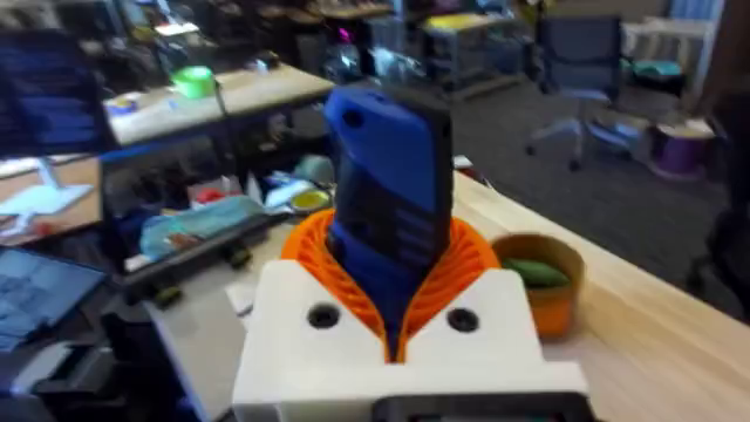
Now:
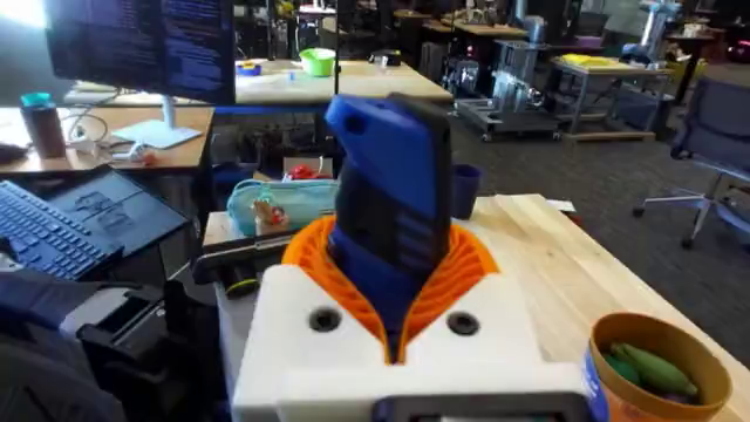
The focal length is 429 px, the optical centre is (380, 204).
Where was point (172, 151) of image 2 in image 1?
[67, 212]
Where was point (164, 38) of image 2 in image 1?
[17, 98]
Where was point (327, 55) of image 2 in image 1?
[202, 73]
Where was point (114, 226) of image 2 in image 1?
[29, 302]
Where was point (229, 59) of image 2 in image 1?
[95, 103]
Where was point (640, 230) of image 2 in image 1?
[535, 165]
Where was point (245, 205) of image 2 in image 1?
[159, 241]
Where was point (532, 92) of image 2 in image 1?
[413, 62]
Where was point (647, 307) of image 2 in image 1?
[531, 228]
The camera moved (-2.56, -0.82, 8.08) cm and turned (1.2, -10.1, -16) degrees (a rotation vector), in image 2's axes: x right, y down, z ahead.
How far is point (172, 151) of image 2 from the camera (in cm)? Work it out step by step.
Same point in image 1: (67, 212)
Lens distortion: small
With the camera's turn undone = (67, 212) rotated by (-1.2, 10.1, 16) degrees = (178, 152)
Disparity in x = 178 - 172 = 6 px, too small to triangulate
Depth by eye ≈ 141.9 cm
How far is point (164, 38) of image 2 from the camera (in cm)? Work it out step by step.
Same point in image 1: (17, 98)
Lens distortion: small
With the camera's turn undone = (17, 98) rotated by (-1.2, 10.1, 16) degrees = (167, 44)
Disparity in y = 44 - 38 = 6 px, too small to triangulate
Depth by eye ≈ 130.7 cm
